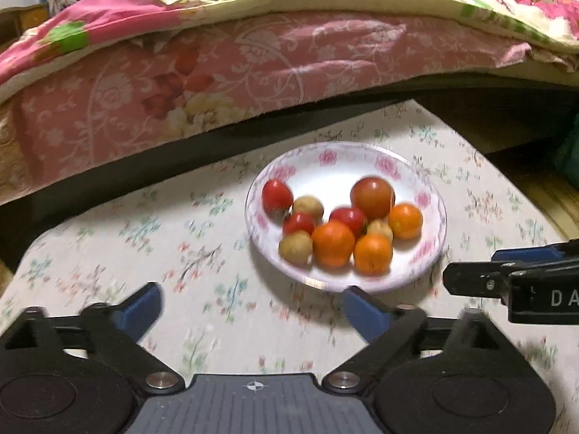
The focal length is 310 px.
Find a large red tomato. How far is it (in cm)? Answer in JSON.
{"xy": [372, 193], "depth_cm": 25.3}
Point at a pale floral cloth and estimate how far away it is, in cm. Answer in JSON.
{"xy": [157, 252], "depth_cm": 28.8}
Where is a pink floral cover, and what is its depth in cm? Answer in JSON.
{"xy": [215, 75], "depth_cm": 30.1}
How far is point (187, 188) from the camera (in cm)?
34.4
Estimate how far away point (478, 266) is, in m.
0.13
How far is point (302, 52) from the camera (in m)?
0.31
